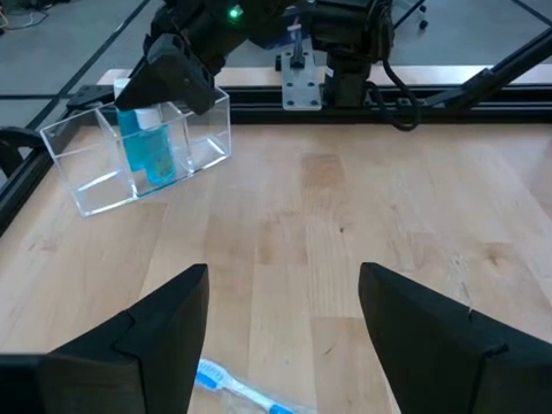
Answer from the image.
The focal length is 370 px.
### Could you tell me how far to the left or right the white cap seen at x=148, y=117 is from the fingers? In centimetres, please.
10.8 centimetres to the left

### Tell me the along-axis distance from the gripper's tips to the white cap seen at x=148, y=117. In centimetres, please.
roughly 27.5 centimetres

